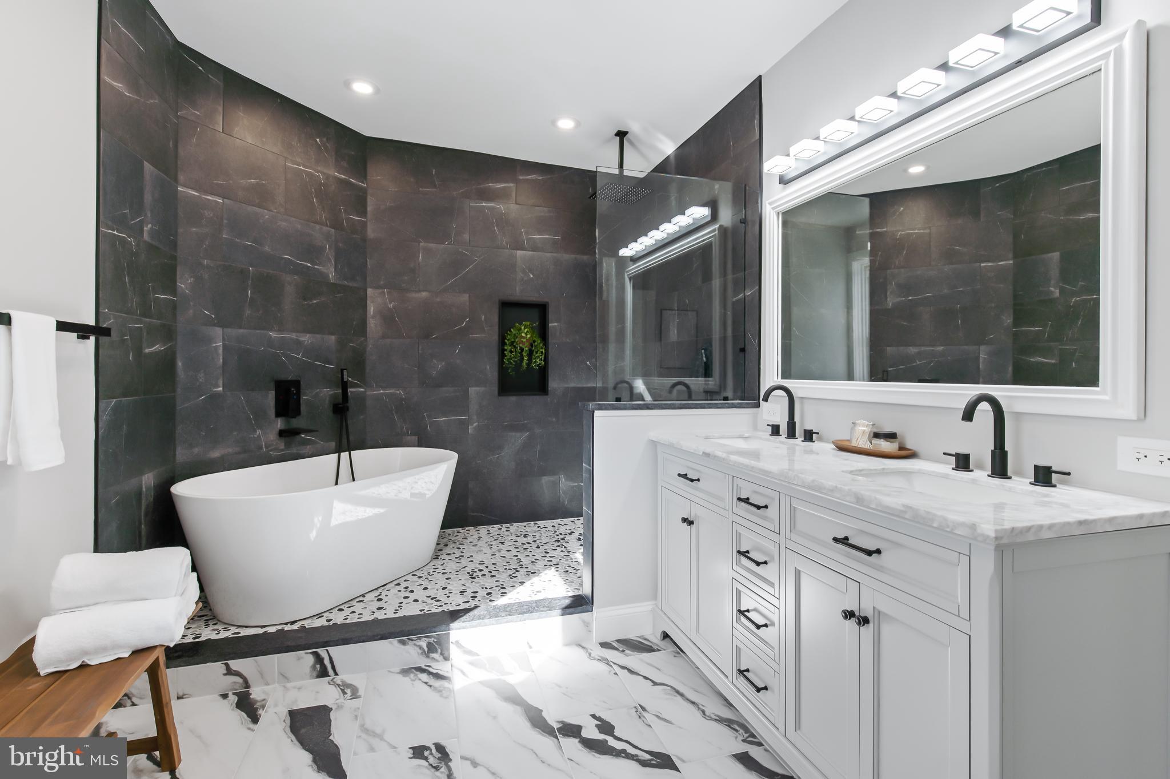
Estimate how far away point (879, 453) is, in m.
1.929
